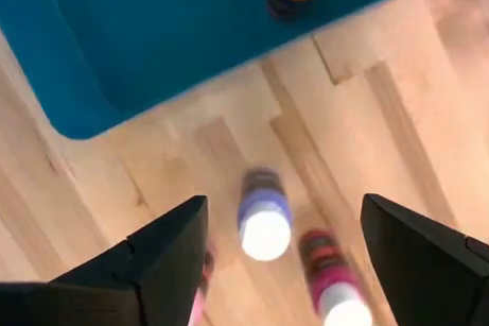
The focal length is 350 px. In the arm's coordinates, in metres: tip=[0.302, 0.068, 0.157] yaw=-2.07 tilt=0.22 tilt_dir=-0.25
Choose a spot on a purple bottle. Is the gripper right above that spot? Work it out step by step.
Purple bottle: pixel (264, 220)
Spot straight below the gripper: (284, 147)
Gap right in the image ≈ -0.012 m
Gap up in the image ≈ -0.027 m
Image right, in the arm's axes = (cos(yaw), sin(yaw)) = (cos(-2.07), sin(-2.07)) = (-0.479, -0.878)
Image up, in the arm's axes = (-sin(yaw), cos(yaw)) = (0.878, -0.479)
Move = gap right × image right + gap up × image up = -0.012 × (-0.479, -0.878) + (-0.027) × (0.878, -0.479) = (-0.018, 0.023) m
New position = tip + move = (0.302, 0.068) + (-0.018, 0.023) = (0.284, 0.091) m
Length of the move = √((-0.018)² + 0.023²) = 0.029 m
Lined up (within 0.02 m)? 0.029 ≥ 0.02, so no
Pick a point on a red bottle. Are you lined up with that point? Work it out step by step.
Red bottle: pixel (333, 288)
Spot straight below the gripper: (284, 147)
Gap right in the image ≈ 0.030 m
Gap up in the image ≈ -0.075 m
Image right, in the arm's axes = (cos(yaw), sin(yaw)) = (cos(-2.07), sin(-2.07)) = (-0.479, -0.878)
Image up, in the arm's axes = (-sin(yaw), cos(yaw)) = (0.878, -0.479)
Move = gap right × image right + gap up × image up = 0.030 × (-0.479, -0.878) + (-0.075) × (0.878, -0.479) = (-0.080, 0.010) m
New position = tip + move = (0.302, 0.068) + (-0.080, 0.010) = (0.222, 0.078) m
Length of the move = √((-0.080)² + 0.010²) = 0.081 m
Lined up (within 0.02 m)? 0.081 ≥ 0.02, so no
